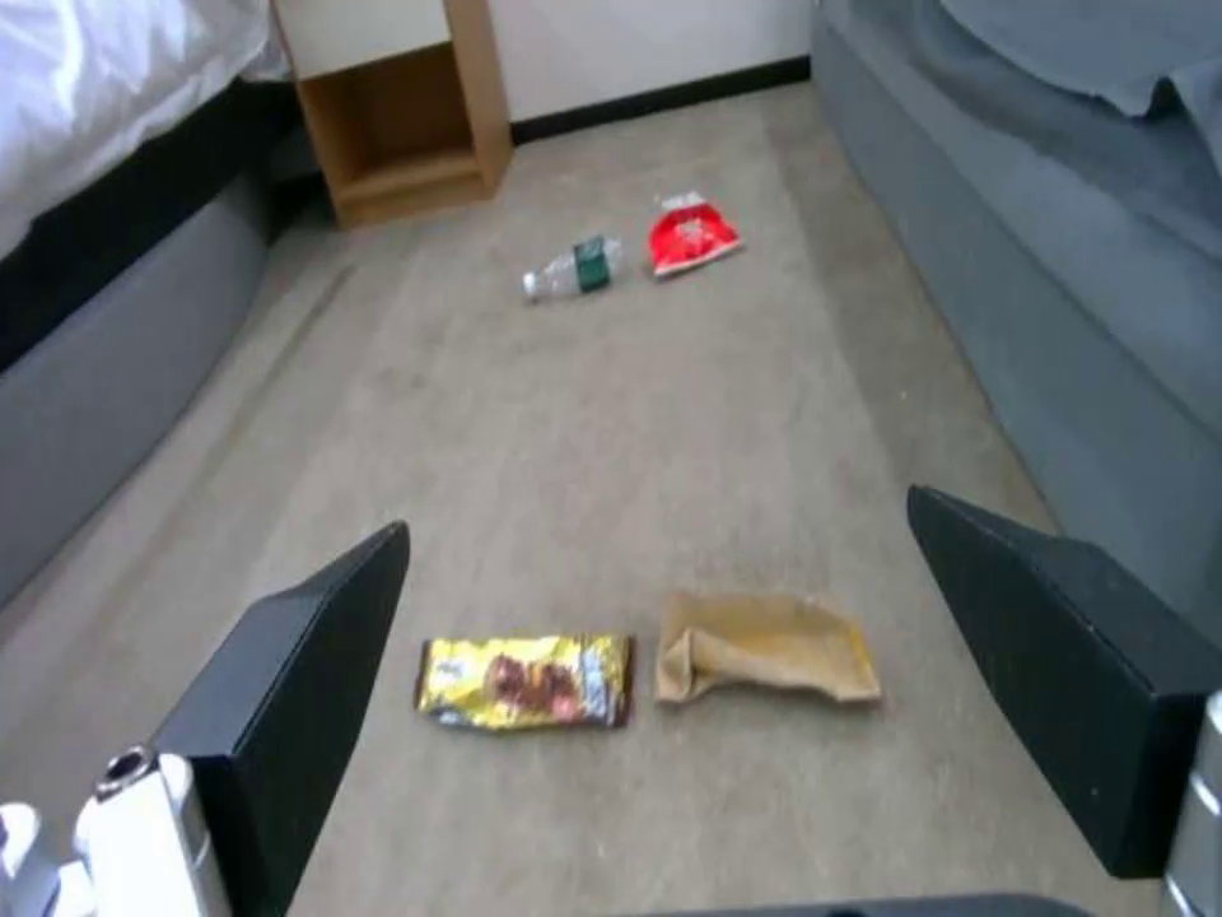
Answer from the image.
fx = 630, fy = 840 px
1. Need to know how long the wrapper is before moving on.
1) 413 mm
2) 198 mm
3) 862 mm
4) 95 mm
2) 198 mm
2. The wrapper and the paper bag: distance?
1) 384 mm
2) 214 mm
2) 214 mm
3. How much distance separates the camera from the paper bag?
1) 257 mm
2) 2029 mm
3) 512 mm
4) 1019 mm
3) 512 mm
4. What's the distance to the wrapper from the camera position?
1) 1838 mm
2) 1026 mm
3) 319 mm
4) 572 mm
4) 572 mm
